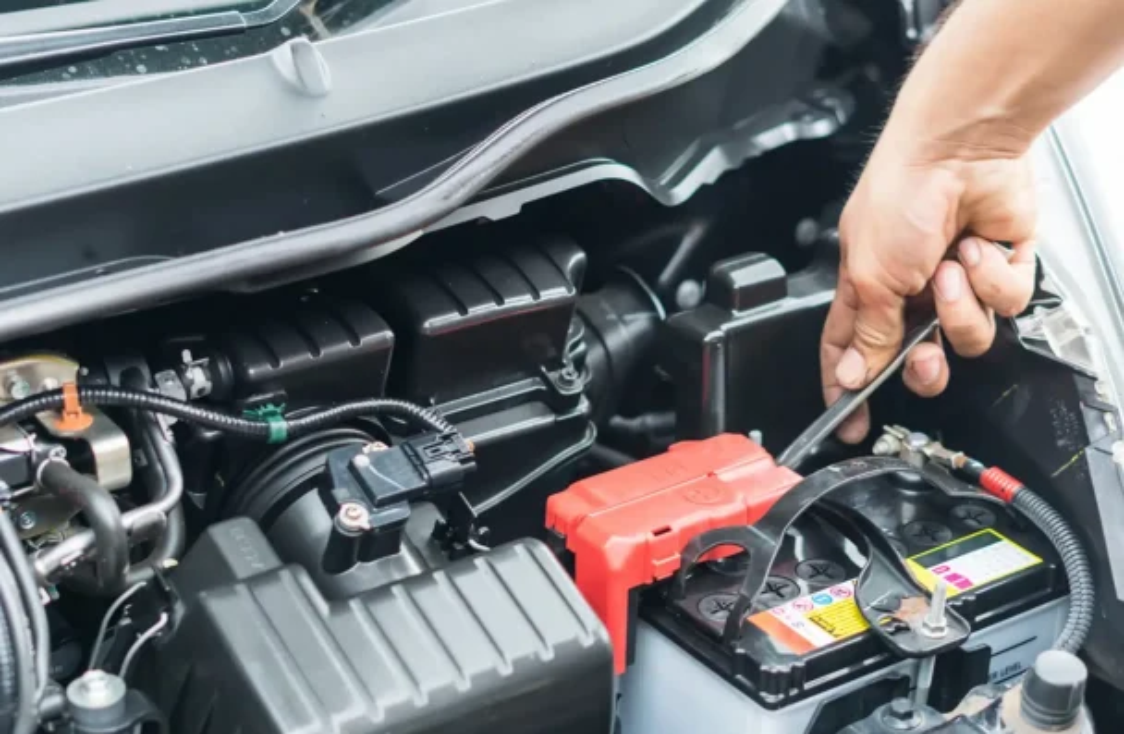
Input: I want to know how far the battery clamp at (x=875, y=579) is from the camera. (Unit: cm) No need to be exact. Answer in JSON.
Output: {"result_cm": 107}
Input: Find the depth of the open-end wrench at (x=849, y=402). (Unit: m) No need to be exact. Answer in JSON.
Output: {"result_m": 1.20}
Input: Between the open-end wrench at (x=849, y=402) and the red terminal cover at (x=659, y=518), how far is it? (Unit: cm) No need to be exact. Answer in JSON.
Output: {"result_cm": 18}
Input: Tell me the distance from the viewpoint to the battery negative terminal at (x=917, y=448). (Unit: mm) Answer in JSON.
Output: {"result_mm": 1193}
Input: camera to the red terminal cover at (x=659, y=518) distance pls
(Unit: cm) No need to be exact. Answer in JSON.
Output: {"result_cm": 107}
